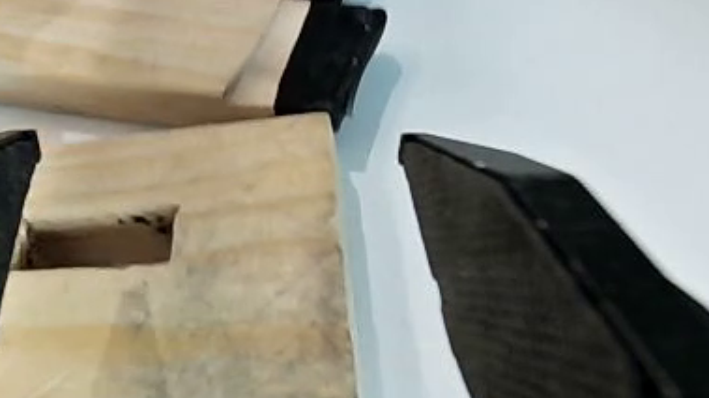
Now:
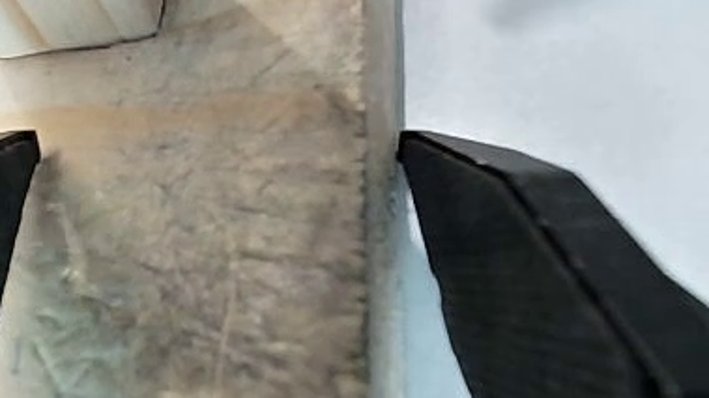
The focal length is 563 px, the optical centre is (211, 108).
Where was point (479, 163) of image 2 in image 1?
on the gripper
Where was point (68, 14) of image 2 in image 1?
out of view
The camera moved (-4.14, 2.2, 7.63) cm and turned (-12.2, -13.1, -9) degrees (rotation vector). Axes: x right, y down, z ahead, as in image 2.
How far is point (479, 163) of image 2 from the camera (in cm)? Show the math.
Same point in image 1: it moves with the camera, so can't triangulate
Depth ≈ 7.1 cm
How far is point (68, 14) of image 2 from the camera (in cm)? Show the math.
Same point in image 1: out of view, so can't triangulate
Depth ≈ 10.7 cm
